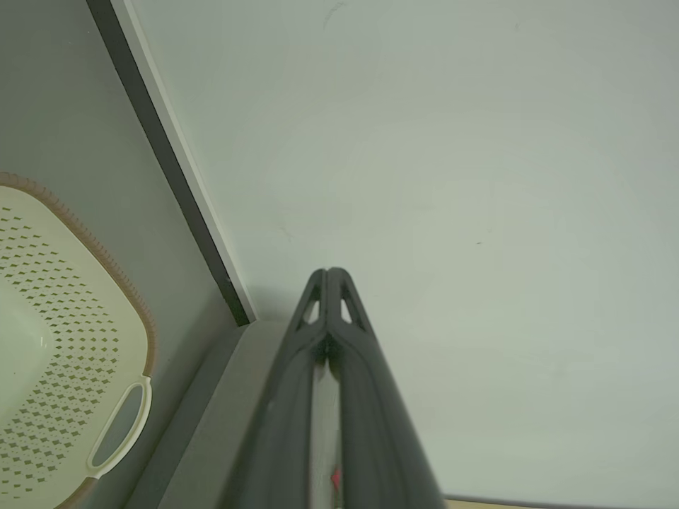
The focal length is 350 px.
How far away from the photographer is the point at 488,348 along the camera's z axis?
66.6 cm

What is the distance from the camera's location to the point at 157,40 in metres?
0.491

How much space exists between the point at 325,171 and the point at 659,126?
434mm

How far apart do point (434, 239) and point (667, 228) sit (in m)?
0.316

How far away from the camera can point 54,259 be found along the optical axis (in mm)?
359

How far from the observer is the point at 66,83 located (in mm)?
459

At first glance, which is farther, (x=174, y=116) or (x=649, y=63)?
(x=174, y=116)

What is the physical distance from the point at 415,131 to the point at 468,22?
0.446ft

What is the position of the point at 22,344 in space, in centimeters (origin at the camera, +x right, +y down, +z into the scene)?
(-40.2, 11.4, 39.7)

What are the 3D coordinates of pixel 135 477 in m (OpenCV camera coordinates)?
(-0.325, 0.356, 0.502)

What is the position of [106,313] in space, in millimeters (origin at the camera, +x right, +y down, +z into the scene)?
(-294, 74, 411)

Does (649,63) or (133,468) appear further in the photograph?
(133,468)

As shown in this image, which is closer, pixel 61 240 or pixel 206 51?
pixel 61 240

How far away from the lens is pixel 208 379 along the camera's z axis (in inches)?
23.67

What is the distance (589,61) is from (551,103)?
5.5 centimetres

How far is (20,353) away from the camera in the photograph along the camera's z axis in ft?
1.282

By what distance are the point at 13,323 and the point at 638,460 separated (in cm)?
122.2

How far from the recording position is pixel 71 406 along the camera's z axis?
366 millimetres

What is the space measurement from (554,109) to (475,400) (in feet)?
1.968

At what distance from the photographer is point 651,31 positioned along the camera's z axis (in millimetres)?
374

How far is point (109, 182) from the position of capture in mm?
535
